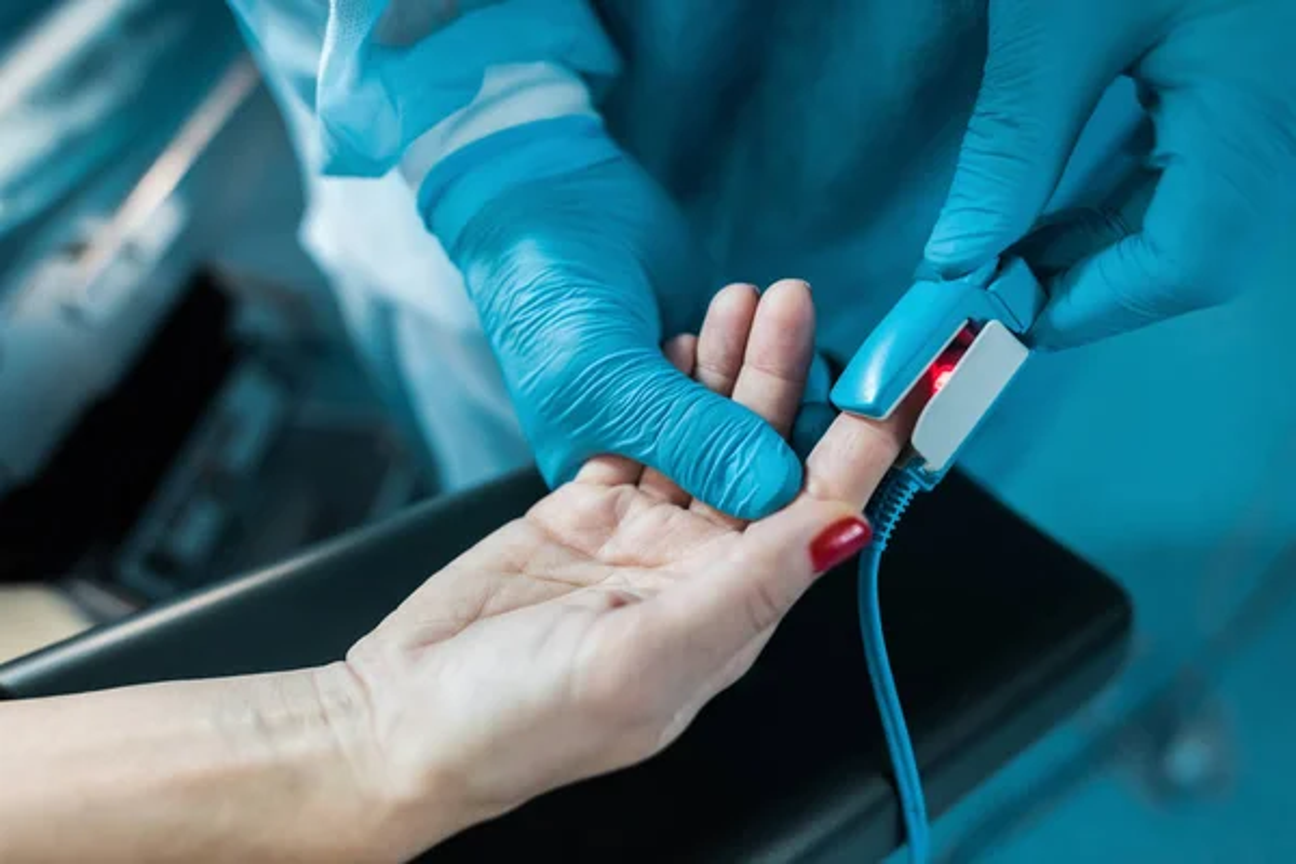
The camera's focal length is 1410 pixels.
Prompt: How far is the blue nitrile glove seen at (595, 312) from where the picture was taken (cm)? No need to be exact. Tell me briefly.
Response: The range from the camera to the blue nitrile glove seen at (595, 312) is 35 centimetres.

